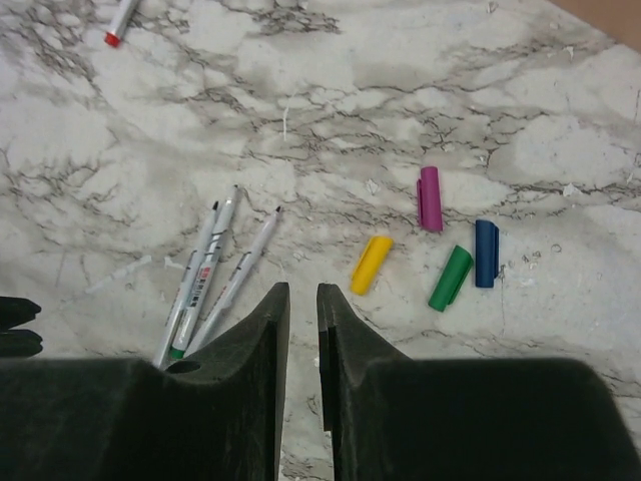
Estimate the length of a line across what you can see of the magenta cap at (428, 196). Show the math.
Actual size ~ 4.1 cm
Edges: (427, 166), (430, 229)
Size in pixels = sqrt((430 - 427)**2 + (229 - 166)**2) = 63 px
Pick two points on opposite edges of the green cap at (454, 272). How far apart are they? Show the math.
Actual size ~ 4.0 cm
Edges: (437, 308), (466, 250)
Size in pixels = sqrt((466 - 437)**2 + (308 - 250)**2) = 65 px
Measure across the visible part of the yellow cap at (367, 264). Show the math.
Actual size ~ 4.1 cm
Edges: (353, 292), (383, 236)
Size in pixels = sqrt((383 - 353)**2 + (292 - 236)**2) = 64 px
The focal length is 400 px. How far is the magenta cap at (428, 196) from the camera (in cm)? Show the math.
Depth = focal length * actual size / size in pixels = 400 * 4.1 / 63 = 26.0 cm
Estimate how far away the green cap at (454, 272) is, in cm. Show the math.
Depth = focal length * actual size / size in pixels = 400 * 4.0 / 65 = 24.6 cm
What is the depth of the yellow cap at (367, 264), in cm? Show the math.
Depth = focal length * actual size / size in pixels = 400 * 4.1 / 64 = 25.6 cm
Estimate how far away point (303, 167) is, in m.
0.278
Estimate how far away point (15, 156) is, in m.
0.331
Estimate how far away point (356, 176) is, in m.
0.270
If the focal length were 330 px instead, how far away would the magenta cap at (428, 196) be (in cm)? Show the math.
Depth = focal length * actual size / size in pixels = 330 * 4.1 / 63 = 21.5 cm
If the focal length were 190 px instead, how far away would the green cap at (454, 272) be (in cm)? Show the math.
Depth = focal length * actual size / size in pixels = 190 * 4.0 / 65 = 11.7 cm
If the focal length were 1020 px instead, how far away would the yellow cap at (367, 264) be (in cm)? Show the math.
Depth = focal length * actual size / size in pixels = 1020 * 4.1 / 64 = 65.3 cm
